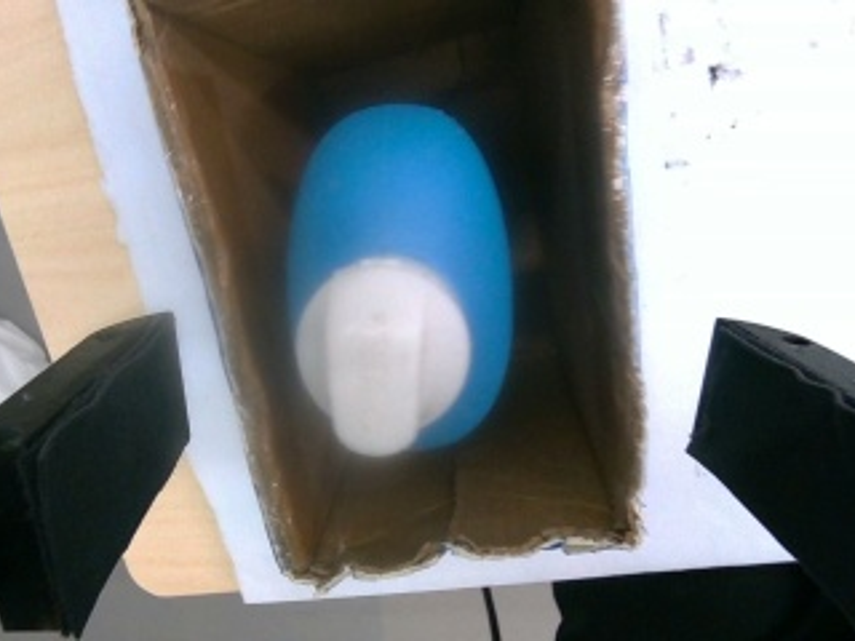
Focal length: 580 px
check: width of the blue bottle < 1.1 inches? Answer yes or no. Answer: no
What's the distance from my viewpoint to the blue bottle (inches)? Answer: 4.1 inches
